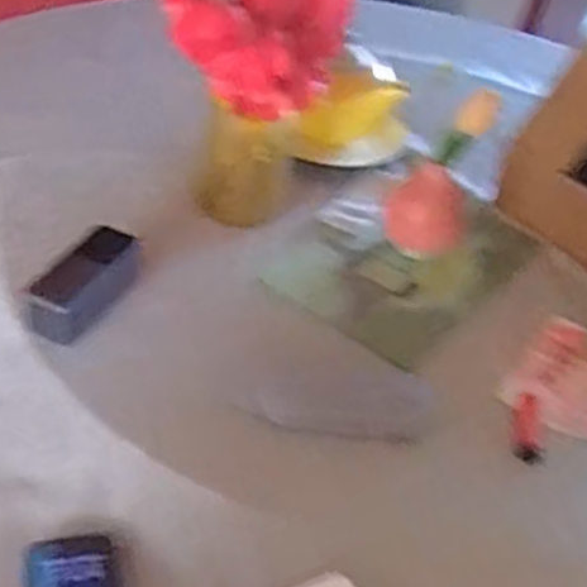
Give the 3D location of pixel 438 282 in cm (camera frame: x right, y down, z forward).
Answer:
(15.6, -1.1, 94.6)

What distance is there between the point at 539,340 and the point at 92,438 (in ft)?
1.501

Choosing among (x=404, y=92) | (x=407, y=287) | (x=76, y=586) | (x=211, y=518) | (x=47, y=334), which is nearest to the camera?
(x=76, y=586)

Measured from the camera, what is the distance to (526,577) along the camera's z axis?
70.1cm

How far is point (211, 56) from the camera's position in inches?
32.50

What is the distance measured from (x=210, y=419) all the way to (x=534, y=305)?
38.8 cm

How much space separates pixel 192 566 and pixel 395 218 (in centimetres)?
45.6

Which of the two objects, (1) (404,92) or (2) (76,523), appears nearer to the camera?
(2) (76,523)

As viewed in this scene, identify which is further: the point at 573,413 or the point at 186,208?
the point at 186,208

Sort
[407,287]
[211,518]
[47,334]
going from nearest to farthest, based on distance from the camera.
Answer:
[211,518]
[47,334]
[407,287]

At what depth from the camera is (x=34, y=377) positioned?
0.777 meters

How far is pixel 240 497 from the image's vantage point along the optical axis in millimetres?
716

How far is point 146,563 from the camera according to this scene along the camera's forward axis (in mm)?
674

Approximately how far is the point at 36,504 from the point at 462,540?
0.351m

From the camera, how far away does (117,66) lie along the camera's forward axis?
122.3 cm

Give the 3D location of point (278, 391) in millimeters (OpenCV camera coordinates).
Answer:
(-13, 88, 776)

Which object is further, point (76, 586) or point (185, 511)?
point (185, 511)

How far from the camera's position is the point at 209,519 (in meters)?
0.702

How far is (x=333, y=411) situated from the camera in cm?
77.0

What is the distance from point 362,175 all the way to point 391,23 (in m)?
0.774

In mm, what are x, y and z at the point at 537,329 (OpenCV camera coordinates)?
(250, 37, 907)

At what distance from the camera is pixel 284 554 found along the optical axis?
0.690 m

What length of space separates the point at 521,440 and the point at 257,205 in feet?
1.245
